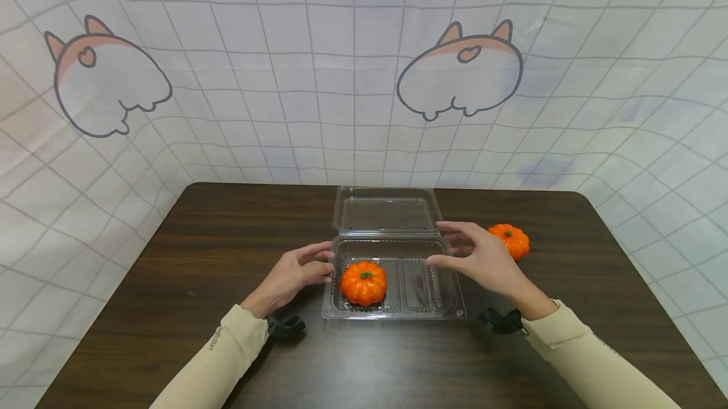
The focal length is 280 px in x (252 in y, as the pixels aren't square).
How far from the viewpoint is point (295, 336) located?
0.466 metres

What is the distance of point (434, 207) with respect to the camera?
0.629 m

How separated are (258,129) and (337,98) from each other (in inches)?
7.56

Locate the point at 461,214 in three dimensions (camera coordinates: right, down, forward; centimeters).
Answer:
(24.0, 2.5, 70.3)

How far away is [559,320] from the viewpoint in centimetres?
34.0

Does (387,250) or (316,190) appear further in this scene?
(316,190)

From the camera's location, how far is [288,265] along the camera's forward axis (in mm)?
462

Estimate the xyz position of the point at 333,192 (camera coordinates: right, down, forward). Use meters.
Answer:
(-0.083, -0.037, 0.742)

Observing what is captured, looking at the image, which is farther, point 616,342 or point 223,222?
point 223,222

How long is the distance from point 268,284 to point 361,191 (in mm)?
327

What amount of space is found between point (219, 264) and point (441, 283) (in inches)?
17.56

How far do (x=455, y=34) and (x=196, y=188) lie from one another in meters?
0.685

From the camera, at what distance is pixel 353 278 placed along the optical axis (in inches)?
19.11

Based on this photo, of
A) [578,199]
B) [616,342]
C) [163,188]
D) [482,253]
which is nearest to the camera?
[482,253]

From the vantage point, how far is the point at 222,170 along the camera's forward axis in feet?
2.297

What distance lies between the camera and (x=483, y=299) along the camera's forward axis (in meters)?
0.479

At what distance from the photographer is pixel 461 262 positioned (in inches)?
15.92

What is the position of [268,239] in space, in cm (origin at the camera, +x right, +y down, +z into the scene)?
(-21.5, 8.6, 63.3)

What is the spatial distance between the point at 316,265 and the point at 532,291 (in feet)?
1.037

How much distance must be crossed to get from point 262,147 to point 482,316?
561 mm

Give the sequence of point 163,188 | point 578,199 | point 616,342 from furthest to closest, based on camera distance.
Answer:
1. point 578,199
2. point 163,188
3. point 616,342

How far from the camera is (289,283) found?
0.447m

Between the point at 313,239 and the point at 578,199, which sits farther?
the point at 578,199
